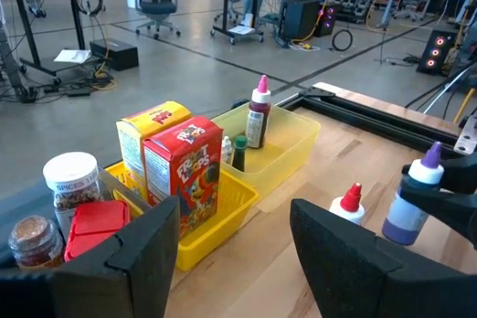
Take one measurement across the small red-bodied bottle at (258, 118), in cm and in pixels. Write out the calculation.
True span ≈ 11.5 cm
Opposite edges: (255, 147), (263, 75)
Span in the image = √((263 - 255)² + (147 - 75)²) = 72 px
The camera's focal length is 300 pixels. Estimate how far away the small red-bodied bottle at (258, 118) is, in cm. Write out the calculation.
Depth = focal length × true span / span in the image = 300 × 11.5 / 72 = 47.9 cm
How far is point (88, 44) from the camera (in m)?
3.486
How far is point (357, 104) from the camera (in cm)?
62.2
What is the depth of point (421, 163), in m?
0.298
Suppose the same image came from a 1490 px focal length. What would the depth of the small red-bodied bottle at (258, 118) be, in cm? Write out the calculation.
Depth = focal length × true span / span in the image = 1490 × 11.5 / 72 = 238.0 cm
